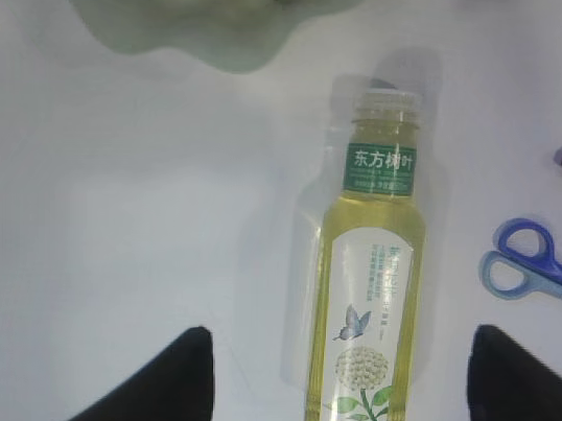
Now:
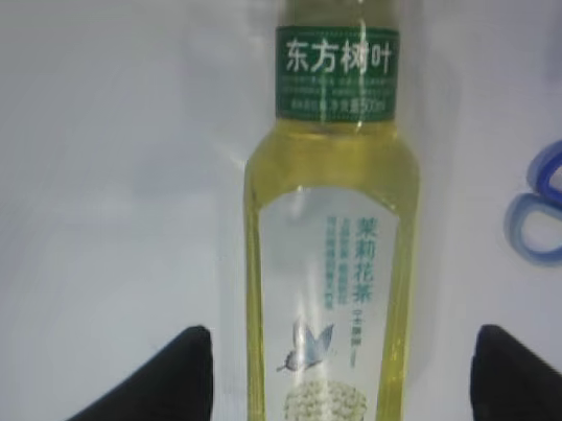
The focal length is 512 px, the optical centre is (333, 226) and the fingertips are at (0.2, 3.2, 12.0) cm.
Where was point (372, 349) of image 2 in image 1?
[393, 329]
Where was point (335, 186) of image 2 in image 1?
[377, 228]
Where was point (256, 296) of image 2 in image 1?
[325, 291]
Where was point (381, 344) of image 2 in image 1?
[399, 326]
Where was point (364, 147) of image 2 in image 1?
[394, 208]
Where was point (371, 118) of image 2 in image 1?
[399, 193]
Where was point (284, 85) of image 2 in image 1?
[351, 172]
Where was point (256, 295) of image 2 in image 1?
[325, 290]
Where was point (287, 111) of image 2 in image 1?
[351, 186]
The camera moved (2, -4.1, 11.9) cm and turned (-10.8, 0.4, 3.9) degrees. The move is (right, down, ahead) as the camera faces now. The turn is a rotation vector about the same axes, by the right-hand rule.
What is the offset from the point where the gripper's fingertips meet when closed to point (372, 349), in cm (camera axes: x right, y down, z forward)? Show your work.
Same point in image 1: (393, 329)
Lens distortion: small
Without the rotation = (393, 329) rotated by (10.8, -0.4, -3.9) degrees = (392, 227)
Disparity in y = 227 - 349 = -122 px
Pixels from centre = 227 - 226 = 1 px
Depth = (focal length * move down - pixels from centre * move ahead) / disparity = (512 * (-4.1) - 1 * 11.9) / (-122) = (-2099.2 - 11.9) / (-122) = -2111.1 / (-122) = 17.3 cm
Right of the camera = (x - centre x) * depth / focal length = (372 - 333) * 17.3 / 512 = 1.3 cm
Down from the camera = (y - centre y) * depth / focal length = (349 - 226) * 17.3 / 512 = 4.2 cm
Offset = (right, down, depth) - fingertips = (1.3, 4.2, 17.3) - (0.2, 3.2, 12.0) = (1.1, 1.0, 5.3) cm
Is that point where the fingertips would close? no
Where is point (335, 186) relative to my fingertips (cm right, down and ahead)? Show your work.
Same point in image 1: (377, 228)
Lens distortion: small
Without the rotation = (377, 228) rotated by (10.8, -0.4, -3.9) degrees = (371, 128)
Disparity in y = 128 - 186 = -58 px
Pixels from centre = 128 - 226 = -98 px
Depth = (focal length * move down - pixels from centre * move ahead) / disparity = (512 * (-4.1) - (-98) * 11.9) / (-58) = (-2099.2 - (-1166.2)) / (-58) = -933 / (-58) = 16.1 cm
Right of the camera = (x - centre x) * depth / focal length = (335 - 333) * 16.1 / 512 = 0.1 cm
Down from the camera = (y - centre y) * depth / focal length = (186 - 226) * 16.1 / 512 = -1.3 cm
Offset = (right, down, depth) - fingertips = (0.1, -1.3, 16.1) - (0.2, 3.2, 12.0) = (-0.1, -4.5, 4.1) cm
Is that point where the fingertips would close? no
